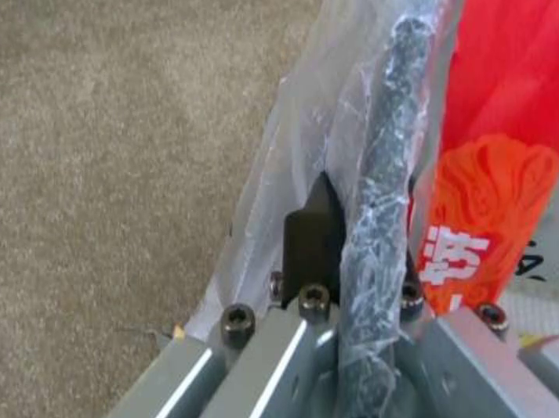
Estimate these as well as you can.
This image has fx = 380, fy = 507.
Q: Depth of the trash bin at (385, 149) from the viewer?
A: 96 millimeters.
Q: How far is the red wrapper at (502, 180) from where the picture was taken?
A: 100 millimeters.
Q: The spot at pixel (488, 370) is how far from the camera?
A: 74 millimeters.
